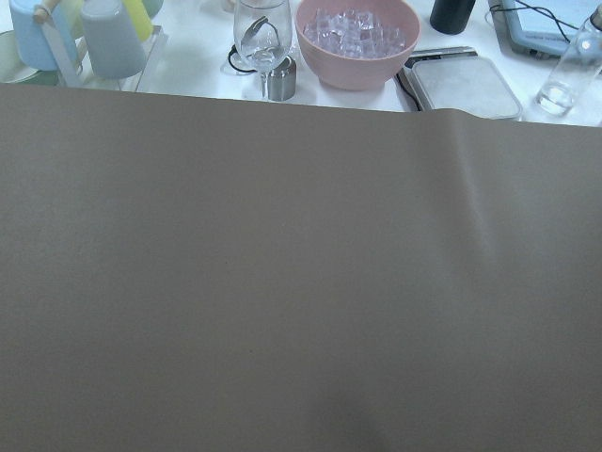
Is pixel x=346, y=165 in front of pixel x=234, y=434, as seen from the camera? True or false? False
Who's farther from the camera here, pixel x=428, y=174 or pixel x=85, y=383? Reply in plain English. That's pixel x=428, y=174.
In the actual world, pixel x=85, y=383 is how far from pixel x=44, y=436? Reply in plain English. I'd say 0.046 m.
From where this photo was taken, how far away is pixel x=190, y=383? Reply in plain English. Approximately 0.368 m.
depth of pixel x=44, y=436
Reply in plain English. About 0.340 m from the camera.
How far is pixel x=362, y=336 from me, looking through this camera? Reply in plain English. I'd say 0.397 m.
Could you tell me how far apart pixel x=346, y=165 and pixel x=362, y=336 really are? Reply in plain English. Close to 0.205 m.
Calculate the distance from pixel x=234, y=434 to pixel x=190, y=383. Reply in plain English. Just about 0.056 m.
